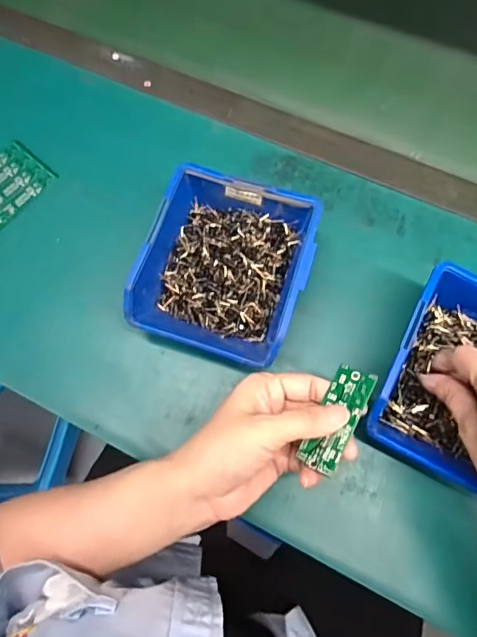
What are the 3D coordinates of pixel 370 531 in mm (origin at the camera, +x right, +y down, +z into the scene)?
(94, 147, 351)

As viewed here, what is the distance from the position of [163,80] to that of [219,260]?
0.753 ft

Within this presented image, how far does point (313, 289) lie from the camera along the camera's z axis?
0.390 meters

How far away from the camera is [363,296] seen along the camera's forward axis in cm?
38.9

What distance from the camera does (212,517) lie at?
0.290 metres

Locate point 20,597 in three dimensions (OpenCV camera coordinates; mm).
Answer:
(-130, 161, 293)

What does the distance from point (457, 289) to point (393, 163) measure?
0.451 feet

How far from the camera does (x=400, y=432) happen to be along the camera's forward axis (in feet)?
1.097

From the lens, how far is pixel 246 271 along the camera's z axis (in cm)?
36.0

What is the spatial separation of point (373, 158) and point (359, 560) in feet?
1.096

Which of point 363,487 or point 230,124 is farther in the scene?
point 230,124

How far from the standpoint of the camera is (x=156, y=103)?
1.461 ft

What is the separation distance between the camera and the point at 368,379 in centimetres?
30.0

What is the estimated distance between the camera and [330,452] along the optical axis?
0.291 meters

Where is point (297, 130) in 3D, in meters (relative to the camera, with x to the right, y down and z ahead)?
(0.059, -0.190, 0.437)

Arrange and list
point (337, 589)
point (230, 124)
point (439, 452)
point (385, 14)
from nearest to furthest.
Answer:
point (439, 452), point (230, 124), point (385, 14), point (337, 589)

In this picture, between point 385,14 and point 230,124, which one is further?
point 385,14

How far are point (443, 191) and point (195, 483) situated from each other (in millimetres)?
331

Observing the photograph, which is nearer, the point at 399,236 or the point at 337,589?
the point at 399,236

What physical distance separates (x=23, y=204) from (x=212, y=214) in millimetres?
181

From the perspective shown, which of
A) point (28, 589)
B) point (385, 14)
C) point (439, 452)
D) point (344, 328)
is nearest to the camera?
point (28, 589)

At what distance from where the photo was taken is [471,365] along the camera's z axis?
0.904 ft
